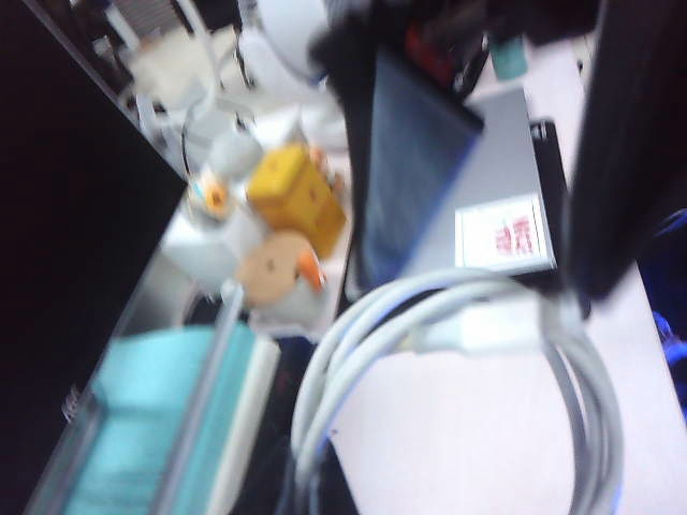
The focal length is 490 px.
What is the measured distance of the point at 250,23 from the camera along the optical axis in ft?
2.224

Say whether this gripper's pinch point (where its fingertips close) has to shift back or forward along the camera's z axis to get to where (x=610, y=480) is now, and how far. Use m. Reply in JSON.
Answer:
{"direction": "forward", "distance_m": 0.021}

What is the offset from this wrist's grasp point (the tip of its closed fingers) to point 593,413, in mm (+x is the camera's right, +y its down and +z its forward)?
(65, -2, 19)

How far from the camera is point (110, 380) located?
1.727 ft

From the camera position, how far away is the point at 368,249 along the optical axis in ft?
0.417

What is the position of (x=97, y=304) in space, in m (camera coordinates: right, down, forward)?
(-0.219, 0.039, 0.420)

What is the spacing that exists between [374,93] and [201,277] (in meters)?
0.574

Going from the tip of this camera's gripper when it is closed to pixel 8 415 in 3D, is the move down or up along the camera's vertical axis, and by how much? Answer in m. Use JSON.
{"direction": "down", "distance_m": 0.071}

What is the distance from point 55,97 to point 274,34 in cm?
33.5

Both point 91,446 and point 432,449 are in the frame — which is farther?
point 91,446

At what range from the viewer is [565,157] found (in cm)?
58.0

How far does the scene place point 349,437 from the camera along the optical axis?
1.555 feet

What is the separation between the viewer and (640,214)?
76mm

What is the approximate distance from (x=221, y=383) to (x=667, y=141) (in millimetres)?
444

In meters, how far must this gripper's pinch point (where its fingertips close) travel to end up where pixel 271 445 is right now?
0.390

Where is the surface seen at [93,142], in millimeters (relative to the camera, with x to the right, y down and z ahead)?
(-234, -106, 442)

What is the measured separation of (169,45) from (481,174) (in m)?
4.335

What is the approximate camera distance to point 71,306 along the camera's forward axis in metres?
0.397

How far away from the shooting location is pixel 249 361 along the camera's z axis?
49.2 cm

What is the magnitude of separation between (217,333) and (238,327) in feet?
0.071

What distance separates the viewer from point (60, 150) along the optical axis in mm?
410

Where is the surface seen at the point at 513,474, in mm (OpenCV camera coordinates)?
(128, 172, 390)

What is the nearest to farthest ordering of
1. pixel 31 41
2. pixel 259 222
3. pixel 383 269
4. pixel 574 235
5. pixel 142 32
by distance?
pixel 574 235 < pixel 383 269 < pixel 31 41 < pixel 259 222 < pixel 142 32

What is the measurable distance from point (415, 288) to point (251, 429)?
0.401 meters

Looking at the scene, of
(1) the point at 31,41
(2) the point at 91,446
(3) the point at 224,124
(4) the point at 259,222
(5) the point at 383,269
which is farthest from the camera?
(3) the point at 224,124

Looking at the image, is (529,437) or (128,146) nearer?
(529,437)

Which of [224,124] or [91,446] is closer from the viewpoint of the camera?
[91,446]
